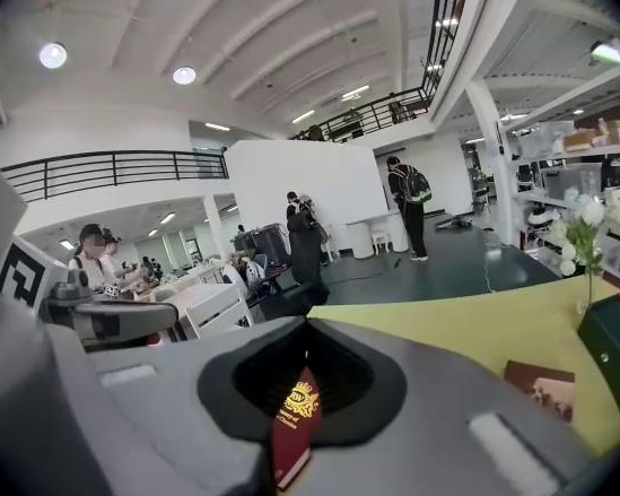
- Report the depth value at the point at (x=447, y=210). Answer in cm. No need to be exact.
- about 433 centimeters
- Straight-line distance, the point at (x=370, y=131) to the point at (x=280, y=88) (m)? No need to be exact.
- about 3.80 meters
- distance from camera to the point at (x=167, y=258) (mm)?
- about 6501 millimeters
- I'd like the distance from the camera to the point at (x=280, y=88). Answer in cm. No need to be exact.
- about 463 centimeters
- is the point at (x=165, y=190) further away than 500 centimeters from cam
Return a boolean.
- false
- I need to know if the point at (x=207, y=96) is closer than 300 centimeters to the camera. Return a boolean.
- false
